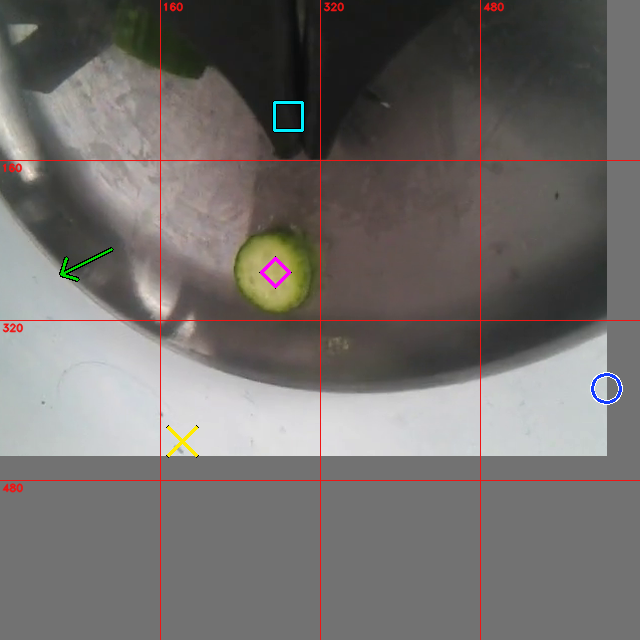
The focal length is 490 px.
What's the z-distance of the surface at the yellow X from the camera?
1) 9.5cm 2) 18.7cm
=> 2
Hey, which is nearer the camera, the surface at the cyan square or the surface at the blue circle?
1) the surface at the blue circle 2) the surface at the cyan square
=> 2
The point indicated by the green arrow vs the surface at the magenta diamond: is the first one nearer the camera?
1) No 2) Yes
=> 1
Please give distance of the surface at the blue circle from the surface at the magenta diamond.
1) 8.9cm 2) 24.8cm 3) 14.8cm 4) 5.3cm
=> 1
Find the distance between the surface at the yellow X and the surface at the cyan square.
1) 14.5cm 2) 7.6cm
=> 1
